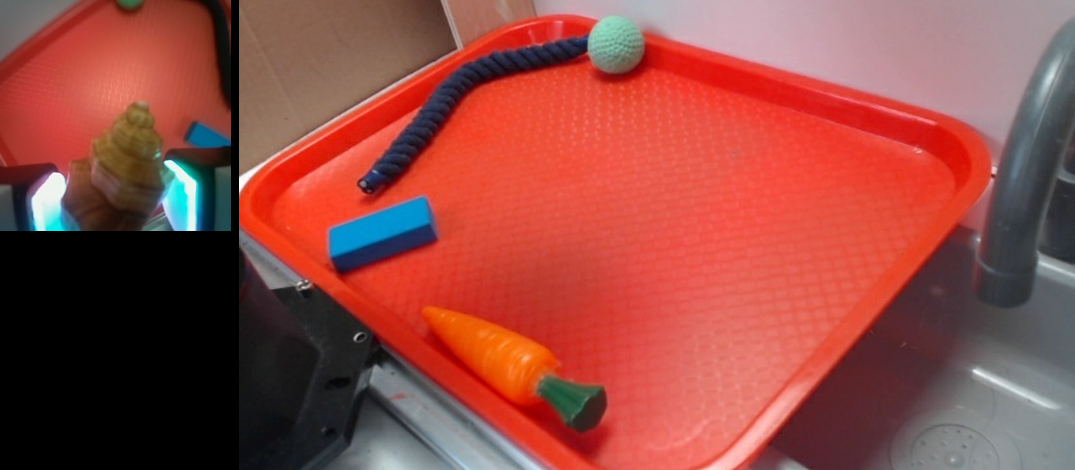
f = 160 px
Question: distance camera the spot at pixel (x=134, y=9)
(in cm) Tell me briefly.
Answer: Looks like 21.9cm.

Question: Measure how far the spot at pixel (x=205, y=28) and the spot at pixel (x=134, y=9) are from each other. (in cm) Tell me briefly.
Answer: Best guess: 10.5cm.

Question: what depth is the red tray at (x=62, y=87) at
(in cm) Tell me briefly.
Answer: The camera is 22.6cm from the red tray at (x=62, y=87).

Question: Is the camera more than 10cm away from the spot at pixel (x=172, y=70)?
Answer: yes

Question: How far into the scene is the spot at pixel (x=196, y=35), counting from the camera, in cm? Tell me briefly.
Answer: 21.6cm, roughly.

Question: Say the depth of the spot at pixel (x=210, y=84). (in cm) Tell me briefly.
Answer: It's about 21.8cm away.

